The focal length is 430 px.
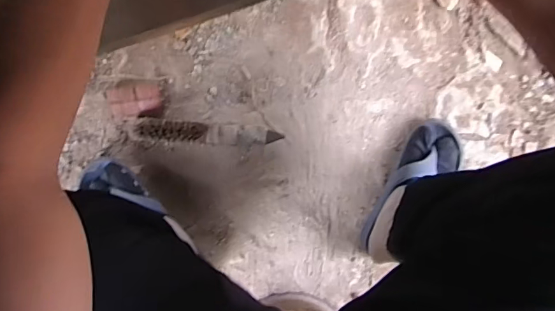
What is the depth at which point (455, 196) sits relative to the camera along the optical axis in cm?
48.4

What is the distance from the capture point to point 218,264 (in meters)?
0.71

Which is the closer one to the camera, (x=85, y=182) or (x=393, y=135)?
(x=85, y=182)

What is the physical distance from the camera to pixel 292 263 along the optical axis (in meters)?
0.73

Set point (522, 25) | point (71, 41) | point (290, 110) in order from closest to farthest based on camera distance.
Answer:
point (71, 41)
point (522, 25)
point (290, 110)

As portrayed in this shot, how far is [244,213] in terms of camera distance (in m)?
0.71

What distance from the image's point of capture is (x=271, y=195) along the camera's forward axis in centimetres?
71.8

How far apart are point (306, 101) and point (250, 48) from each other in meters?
0.13

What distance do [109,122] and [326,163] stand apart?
0.36m

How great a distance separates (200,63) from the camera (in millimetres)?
685

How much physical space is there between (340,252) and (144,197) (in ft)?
1.12

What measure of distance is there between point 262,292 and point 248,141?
25.9cm

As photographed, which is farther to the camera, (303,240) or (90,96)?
(303,240)

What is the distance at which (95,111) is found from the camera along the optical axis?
665mm

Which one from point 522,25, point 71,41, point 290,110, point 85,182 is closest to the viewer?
point 71,41

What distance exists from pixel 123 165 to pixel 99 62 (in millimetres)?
163

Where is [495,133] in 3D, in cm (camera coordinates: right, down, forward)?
(38.5, -3.8, 75.9)

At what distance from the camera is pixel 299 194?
2.391 ft

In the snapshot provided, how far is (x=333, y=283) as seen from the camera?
0.74 meters

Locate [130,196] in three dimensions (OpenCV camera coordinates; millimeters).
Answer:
(-217, 61, 633)

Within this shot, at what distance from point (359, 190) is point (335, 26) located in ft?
0.91

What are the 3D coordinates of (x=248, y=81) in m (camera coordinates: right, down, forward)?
(-0.047, -0.120, 0.696)

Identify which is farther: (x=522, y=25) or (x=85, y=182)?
(x=85, y=182)
